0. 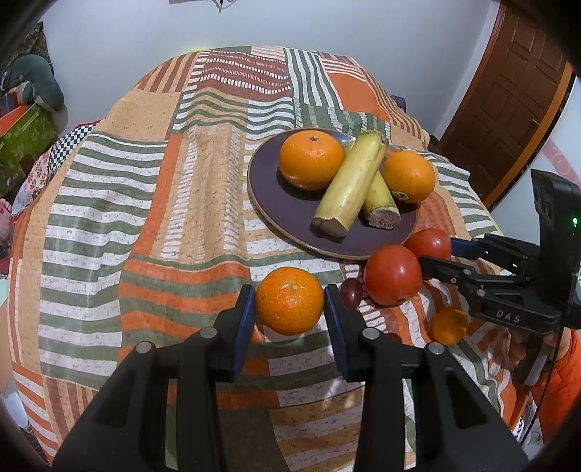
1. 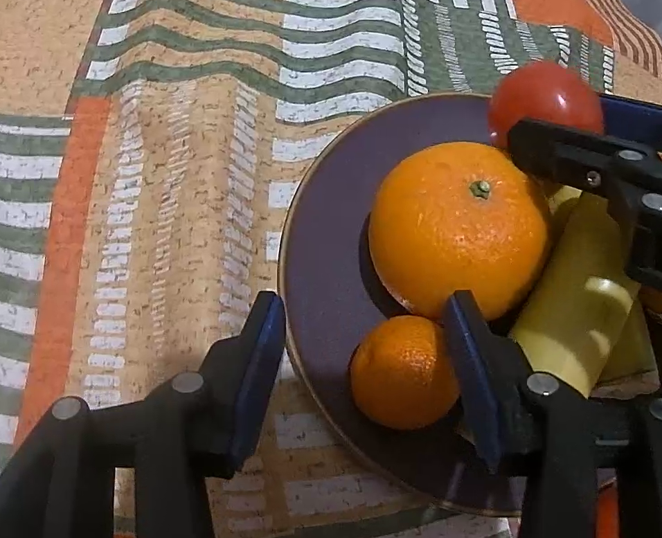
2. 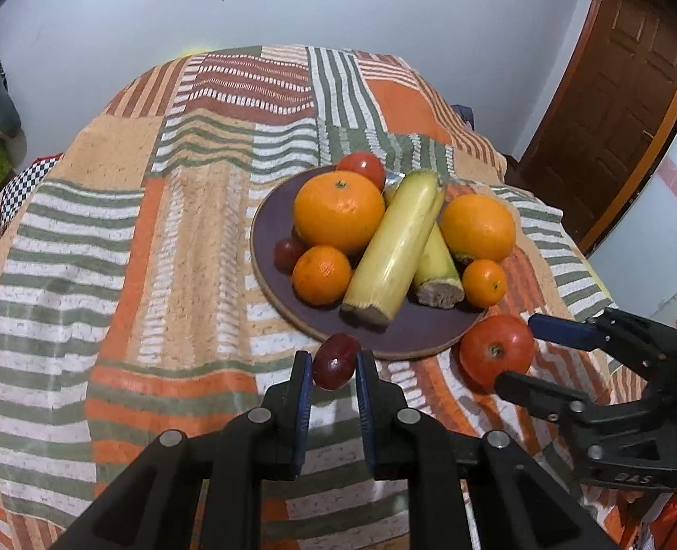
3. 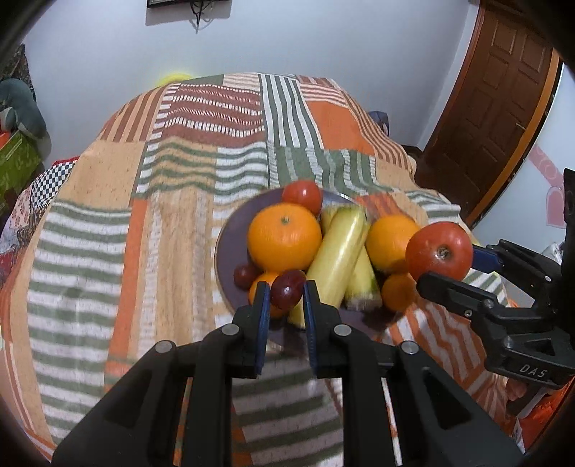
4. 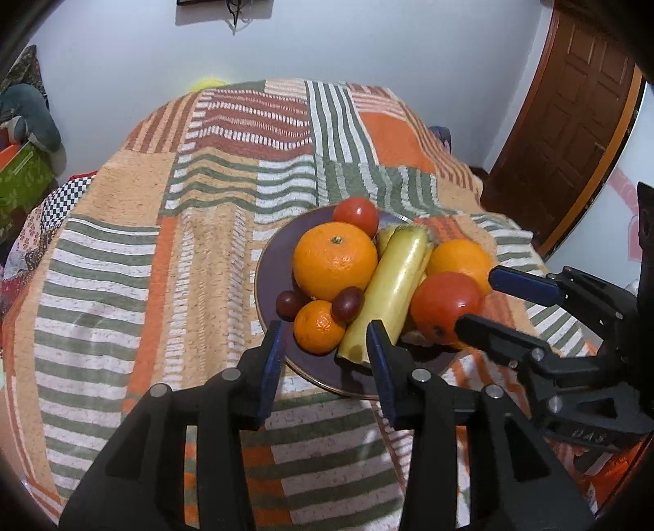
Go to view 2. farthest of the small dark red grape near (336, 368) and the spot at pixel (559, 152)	The spot at pixel (559, 152)
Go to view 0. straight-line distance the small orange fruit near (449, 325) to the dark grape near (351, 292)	0.092 metres
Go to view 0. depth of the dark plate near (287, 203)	0.213 metres
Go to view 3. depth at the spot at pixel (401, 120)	1.547 metres
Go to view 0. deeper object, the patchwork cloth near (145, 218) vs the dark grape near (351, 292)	The patchwork cloth
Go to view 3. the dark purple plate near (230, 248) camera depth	0.203 metres
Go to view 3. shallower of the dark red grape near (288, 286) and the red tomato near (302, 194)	The dark red grape
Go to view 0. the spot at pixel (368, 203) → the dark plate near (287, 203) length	0.079 metres
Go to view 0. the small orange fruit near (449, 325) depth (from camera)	0.136 metres
